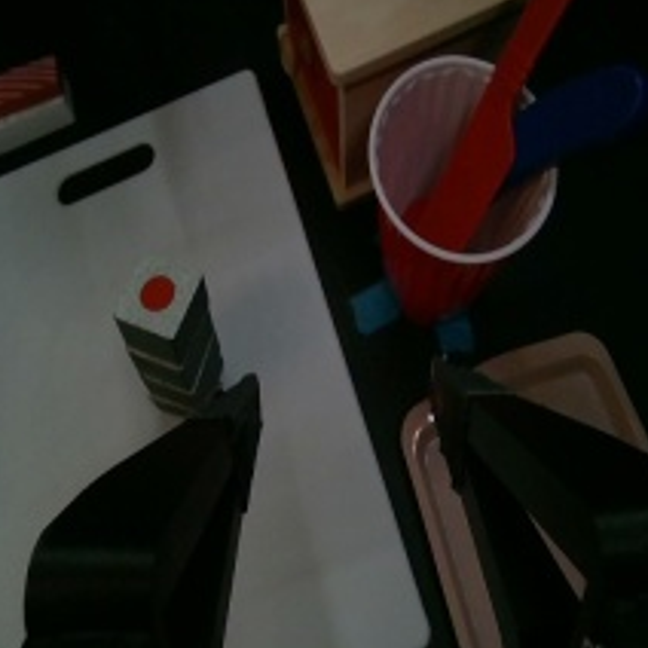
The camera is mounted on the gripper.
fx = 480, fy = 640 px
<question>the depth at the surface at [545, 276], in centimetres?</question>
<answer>36.6 cm</answer>
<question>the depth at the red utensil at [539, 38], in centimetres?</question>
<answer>25.1 cm</answer>
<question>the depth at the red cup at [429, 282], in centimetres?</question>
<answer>28.3 cm</answer>
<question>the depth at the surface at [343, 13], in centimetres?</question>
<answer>30.5 cm</answer>
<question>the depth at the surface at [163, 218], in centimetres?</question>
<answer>40.1 cm</answer>
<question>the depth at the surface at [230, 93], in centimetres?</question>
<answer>43.9 cm</answer>
